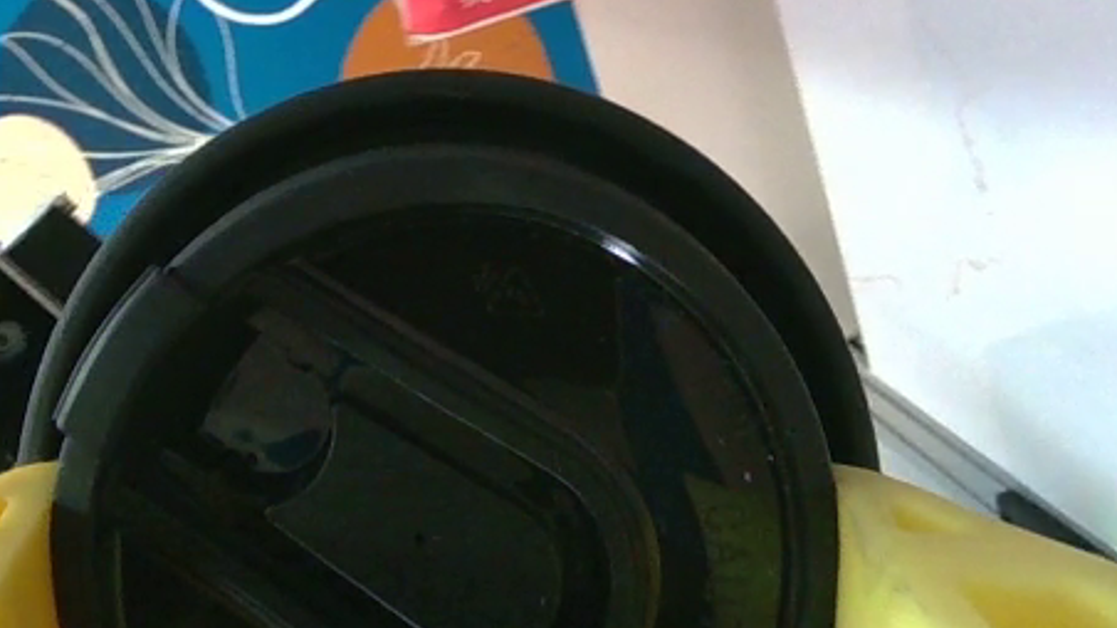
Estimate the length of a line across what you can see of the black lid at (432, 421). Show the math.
Physical span ≈ 6.6 cm
Edges: (60, 421), (821, 421)
Span in pixels = 821 − 60 = 761 px
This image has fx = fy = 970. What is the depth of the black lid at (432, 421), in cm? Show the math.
Depth = focal length × physical span ÷ span in pixels = 970 × 6.6 ÷ 761 = 8.4 cm
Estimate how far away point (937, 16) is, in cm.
49.5
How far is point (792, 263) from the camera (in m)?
0.097
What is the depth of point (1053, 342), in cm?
49.0
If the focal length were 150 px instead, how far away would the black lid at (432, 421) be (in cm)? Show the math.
Depth = focal length × physical span ÷ span in pixels = 150 × 6.6 ÷ 761 = 1.3 cm
